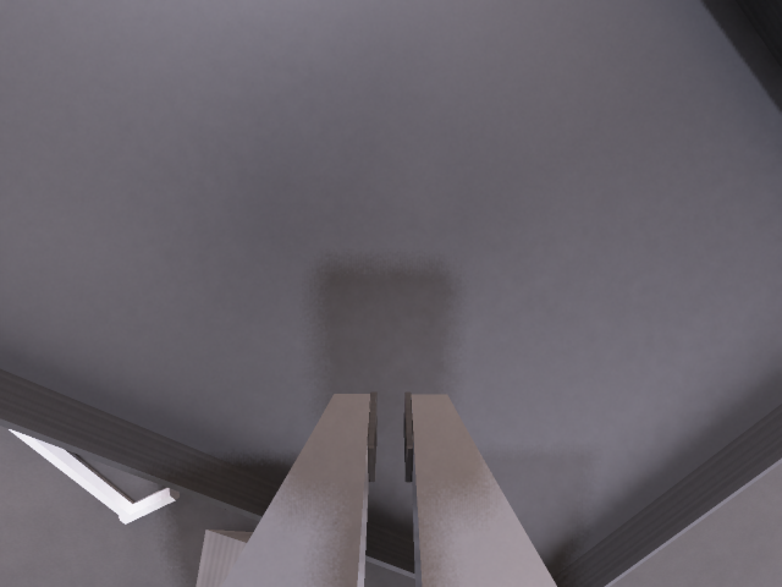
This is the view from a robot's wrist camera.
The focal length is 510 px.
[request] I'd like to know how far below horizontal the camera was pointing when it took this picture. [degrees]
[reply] 60°
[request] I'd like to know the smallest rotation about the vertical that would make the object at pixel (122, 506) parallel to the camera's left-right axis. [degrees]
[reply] 64°
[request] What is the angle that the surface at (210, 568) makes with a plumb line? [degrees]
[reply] 73°
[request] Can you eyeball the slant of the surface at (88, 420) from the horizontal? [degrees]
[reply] 90°
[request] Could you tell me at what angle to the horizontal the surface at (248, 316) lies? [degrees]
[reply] 0°
